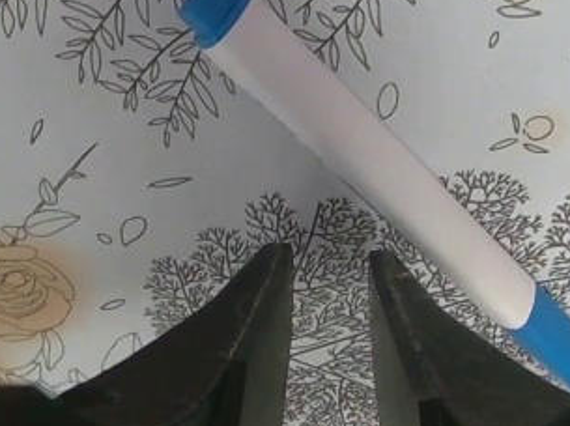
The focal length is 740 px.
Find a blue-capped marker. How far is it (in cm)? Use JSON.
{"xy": [243, 38], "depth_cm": 11.7}
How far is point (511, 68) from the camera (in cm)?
13.3
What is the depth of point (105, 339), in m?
0.169
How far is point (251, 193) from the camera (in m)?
0.147
